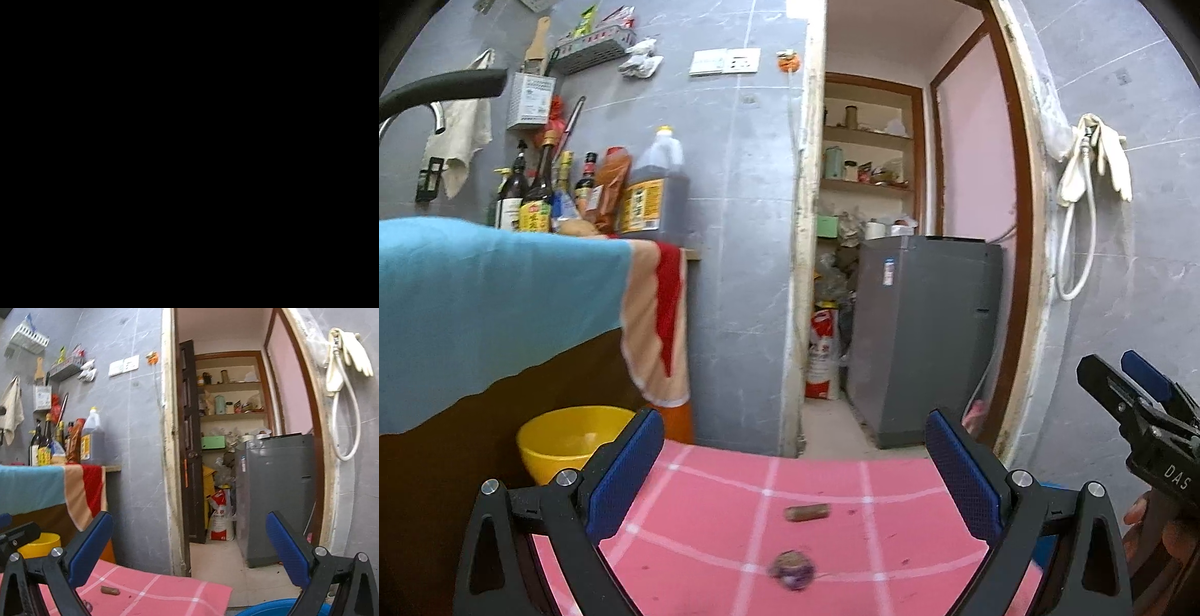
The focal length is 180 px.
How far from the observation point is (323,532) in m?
0.605

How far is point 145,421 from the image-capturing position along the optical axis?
0.733 meters

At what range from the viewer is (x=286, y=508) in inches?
37.69

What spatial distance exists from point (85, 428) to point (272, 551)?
124.9 cm

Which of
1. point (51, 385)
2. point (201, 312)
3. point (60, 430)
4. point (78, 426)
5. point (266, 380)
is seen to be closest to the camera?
point (78, 426)

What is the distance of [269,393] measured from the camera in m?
1.751

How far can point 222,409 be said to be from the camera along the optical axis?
1.941 meters

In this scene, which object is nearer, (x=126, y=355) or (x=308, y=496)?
(x=126, y=355)

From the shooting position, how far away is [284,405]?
4.939ft

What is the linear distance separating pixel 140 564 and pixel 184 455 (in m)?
0.578

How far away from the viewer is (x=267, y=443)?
0.984 meters

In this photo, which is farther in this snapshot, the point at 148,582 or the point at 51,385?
the point at 51,385

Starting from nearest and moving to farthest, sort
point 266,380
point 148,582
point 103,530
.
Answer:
point 103,530
point 148,582
point 266,380

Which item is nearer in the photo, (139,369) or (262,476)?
(139,369)

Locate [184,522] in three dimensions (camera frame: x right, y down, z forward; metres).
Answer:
(-0.023, 0.274, 0.774)

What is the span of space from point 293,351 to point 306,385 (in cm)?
59.6

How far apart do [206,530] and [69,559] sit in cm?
168.2

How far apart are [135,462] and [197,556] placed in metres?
0.953

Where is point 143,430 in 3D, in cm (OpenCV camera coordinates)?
(-19.4, -13.3, 73.4)

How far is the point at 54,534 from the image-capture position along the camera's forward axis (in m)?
0.357

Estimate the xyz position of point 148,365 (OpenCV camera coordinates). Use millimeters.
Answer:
(-193, -453, 735)

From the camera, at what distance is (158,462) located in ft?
2.364

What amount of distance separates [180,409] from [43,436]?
2.252 feet
